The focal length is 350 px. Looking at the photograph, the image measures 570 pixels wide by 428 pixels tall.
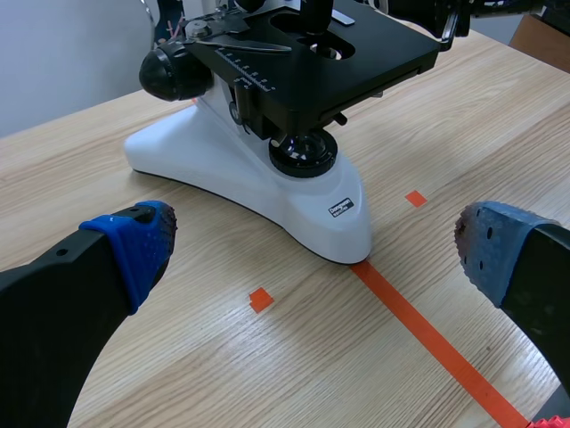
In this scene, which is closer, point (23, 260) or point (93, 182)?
point (23, 260)

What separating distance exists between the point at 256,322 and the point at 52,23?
4.124 ft

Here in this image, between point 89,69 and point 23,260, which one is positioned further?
point 89,69

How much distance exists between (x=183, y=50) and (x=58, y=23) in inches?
43.88

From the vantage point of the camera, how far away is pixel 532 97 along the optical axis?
21.20 inches

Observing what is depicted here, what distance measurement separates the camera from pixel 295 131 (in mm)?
224

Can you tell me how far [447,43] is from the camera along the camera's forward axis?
1.004ft

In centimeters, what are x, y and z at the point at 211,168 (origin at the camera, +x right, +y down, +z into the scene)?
(-7.9, -5.4, 36.0)

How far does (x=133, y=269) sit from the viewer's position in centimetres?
9.3

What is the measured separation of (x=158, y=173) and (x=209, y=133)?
79 mm

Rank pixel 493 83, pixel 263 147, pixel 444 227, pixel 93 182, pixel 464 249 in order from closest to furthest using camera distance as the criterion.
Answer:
pixel 464 249, pixel 263 147, pixel 444 227, pixel 93 182, pixel 493 83

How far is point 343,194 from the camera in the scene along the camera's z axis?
1.074ft

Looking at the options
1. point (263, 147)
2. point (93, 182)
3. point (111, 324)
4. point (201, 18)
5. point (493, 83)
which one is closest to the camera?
point (111, 324)

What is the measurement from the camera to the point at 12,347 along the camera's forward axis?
0.199 ft

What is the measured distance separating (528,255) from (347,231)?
0.233 meters

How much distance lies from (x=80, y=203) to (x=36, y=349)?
382 millimetres

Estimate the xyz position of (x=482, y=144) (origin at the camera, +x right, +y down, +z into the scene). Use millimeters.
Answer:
(262, -103, 469)

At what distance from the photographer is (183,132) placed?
38.5cm

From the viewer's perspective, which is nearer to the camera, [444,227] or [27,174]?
[444,227]

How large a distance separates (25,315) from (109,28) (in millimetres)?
1509

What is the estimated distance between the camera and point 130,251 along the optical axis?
0.091 meters

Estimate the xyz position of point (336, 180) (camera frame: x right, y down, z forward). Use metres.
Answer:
(0.045, -0.037, 0.330)

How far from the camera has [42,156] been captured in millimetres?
441
